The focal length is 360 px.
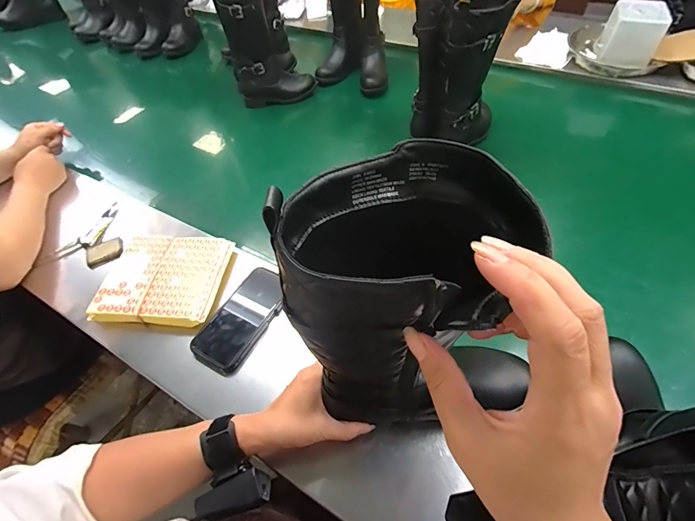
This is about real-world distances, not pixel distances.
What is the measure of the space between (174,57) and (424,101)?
936mm

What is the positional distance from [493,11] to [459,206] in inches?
20.02

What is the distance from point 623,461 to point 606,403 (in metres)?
0.250

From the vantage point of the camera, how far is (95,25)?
4.195ft

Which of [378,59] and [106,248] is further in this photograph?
[378,59]

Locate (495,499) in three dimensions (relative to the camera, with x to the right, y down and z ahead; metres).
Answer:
(0.070, 0.113, 0.169)

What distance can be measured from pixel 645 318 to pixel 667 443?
0.312 m

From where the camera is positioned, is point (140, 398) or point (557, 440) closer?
point (557, 440)

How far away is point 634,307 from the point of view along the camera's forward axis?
522 millimetres

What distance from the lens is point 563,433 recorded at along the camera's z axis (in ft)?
0.463

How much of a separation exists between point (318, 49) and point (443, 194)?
1622 mm

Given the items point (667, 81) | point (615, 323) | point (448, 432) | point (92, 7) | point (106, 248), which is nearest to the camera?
point (448, 432)

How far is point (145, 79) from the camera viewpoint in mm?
1288

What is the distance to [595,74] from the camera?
0.893 metres

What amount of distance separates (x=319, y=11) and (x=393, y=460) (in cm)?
145.9

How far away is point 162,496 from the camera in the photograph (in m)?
0.356

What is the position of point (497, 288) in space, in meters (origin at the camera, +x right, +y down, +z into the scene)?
(0.061, 0.011, 0.145)

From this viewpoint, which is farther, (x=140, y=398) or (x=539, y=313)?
(x=140, y=398)

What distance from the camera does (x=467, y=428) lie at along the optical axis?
0.568 feet

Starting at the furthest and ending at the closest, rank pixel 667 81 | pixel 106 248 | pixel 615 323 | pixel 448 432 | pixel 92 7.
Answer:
pixel 92 7
pixel 667 81
pixel 106 248
pixel 615 323
pixel 448 432

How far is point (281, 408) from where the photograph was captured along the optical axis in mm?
389

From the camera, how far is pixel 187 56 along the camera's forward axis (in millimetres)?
1236

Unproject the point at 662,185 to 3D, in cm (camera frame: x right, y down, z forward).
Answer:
(64.5, -15.4, 73.6)
